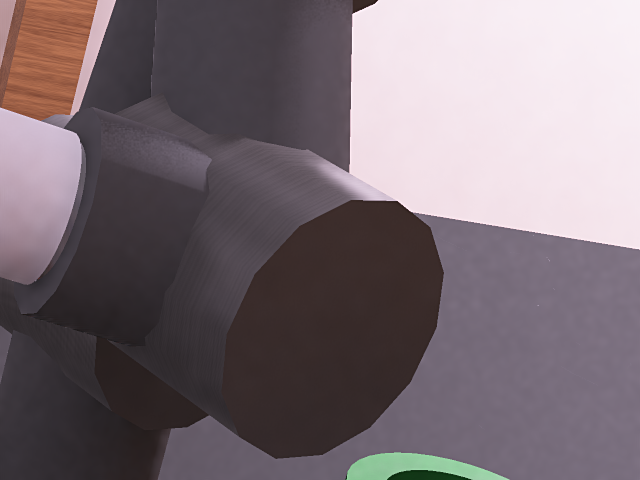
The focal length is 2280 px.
- Which is farther out, pixel (77, 391) or pixel (162, 230)?
= pixel (77, 391)
- For pixel (47, 140) and pixel (4, 347), whose distance to the camera is larger?
= pixel (4, 347)
- Which sits in front relative to the camera, pixel (358, 474) or pixel (232, 51)?
= pixel (232, 51)
- Has pixel (0, 361) got more than 160 centimeters of space between it and the camera? Return a boolean.
= false
- how far away is pixel (232, 51) from pixel (358, 474)
In centimetres, please. Number only.
= 34.9
- Please estimate how far pixel (162, 230) lies from pixel (77, 391). In centimetres, please. Number only.
= 17.5
